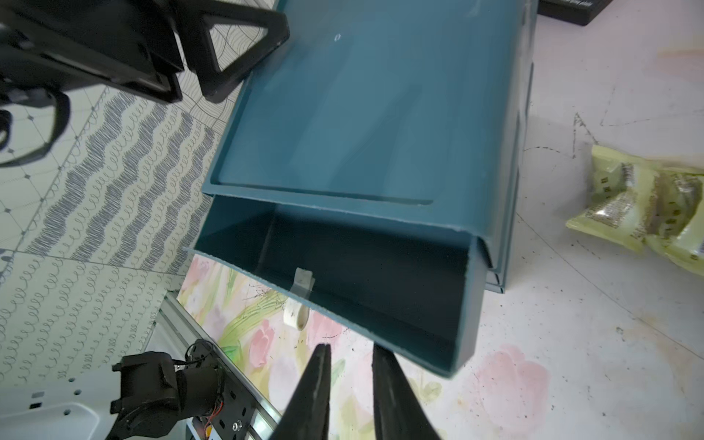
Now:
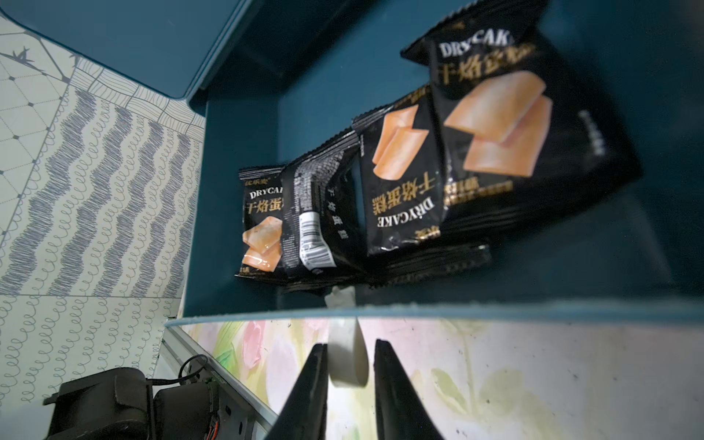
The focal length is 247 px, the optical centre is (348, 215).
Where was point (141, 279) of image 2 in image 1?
[151, 255]
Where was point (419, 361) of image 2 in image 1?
hidden
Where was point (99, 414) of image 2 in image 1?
[148, 389]
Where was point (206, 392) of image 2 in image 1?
[215, 377]
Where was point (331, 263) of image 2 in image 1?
moved
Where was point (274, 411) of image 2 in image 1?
[275, 406]
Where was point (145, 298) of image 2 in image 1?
[151, 271]
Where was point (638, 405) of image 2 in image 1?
out of view
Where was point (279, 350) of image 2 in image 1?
[284, 362]
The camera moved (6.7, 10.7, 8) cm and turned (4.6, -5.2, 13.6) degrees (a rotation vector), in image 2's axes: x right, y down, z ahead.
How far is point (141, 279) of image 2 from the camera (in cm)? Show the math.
In image 1: (151, 255)
Lens distortion: small
Corrected for the turn = (151, 255) rotated by (-4.6, 5.2, -13.6) degrees = (197, 313)
Parallax in x = 197 − 141 = 56 px
Pixels from centre = 197 − 348 = -151 px
Depth = (focal length × move right − pixels from centre × move ahead) / parallax = (247 × 6.7 − (-151) × 8) / 56 = (1654.9 − (-1208)) / 56 = 2862.9 / 56 = 51.1 cm
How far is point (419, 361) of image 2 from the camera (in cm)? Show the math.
In image 1: hidden, so can't triangulate
Depth ≈ 17.1 cm
